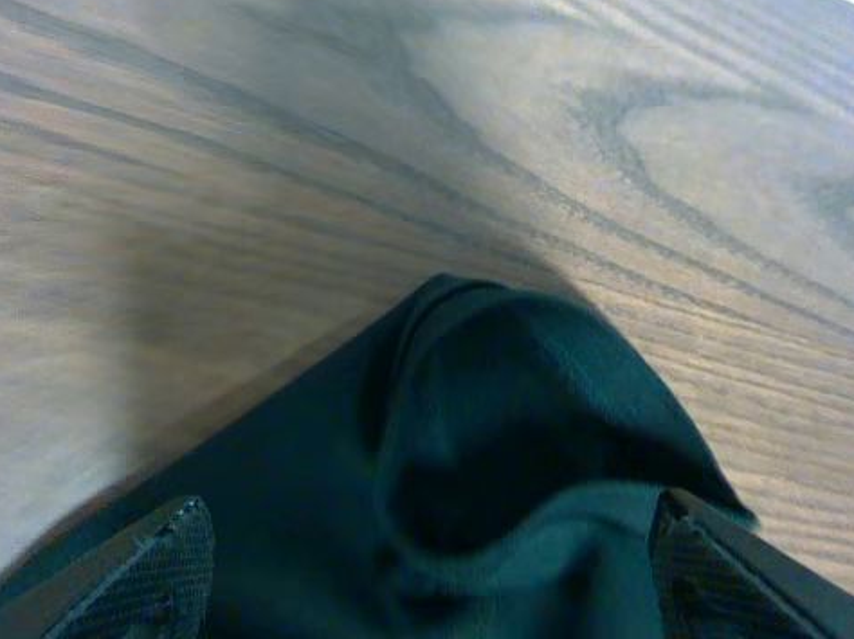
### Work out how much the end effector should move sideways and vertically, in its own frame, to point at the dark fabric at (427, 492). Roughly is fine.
3 millimeters to the right, 47 millimeters down.

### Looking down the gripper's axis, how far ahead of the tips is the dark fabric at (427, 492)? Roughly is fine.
58 millimeters.

